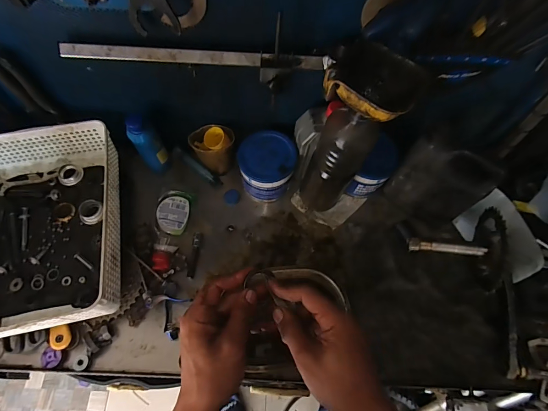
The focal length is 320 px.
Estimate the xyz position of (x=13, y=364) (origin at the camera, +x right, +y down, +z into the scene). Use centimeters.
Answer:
(-41.5, 25.3, 50.1)

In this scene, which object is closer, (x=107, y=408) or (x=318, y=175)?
(x=318, y=175)

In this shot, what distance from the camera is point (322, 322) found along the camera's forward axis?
317mm

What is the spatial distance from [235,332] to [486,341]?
446 millimetres

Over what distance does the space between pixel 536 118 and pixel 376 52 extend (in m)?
0.304

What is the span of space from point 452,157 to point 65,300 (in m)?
0.633

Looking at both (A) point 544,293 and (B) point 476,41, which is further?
(A) point 544,293

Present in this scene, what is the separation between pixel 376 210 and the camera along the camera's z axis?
64.1 centimetres

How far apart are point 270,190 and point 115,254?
28.1 centimetres

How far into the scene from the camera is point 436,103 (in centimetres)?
55.7

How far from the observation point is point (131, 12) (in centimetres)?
38.7

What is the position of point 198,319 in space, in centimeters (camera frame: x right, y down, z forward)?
(-7.6, 11.4, 32.1)

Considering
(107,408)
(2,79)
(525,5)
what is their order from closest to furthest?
(525,5) → (2,79) → (107,408)

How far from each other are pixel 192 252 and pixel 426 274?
42.2 cm

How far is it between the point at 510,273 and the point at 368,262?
0.211 m

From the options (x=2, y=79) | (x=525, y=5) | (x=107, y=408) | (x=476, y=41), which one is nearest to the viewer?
(x=525, y=5)

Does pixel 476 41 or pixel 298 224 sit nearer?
pixel 476 41

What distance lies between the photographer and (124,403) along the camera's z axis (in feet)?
3.972

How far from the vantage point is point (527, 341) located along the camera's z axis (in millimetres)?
516

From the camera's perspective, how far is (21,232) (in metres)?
0.532

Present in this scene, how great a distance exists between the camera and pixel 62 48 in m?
0.426

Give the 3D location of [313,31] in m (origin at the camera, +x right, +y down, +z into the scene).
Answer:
(0.053, -0.236, 0.440)

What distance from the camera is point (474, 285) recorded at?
1.891 ft
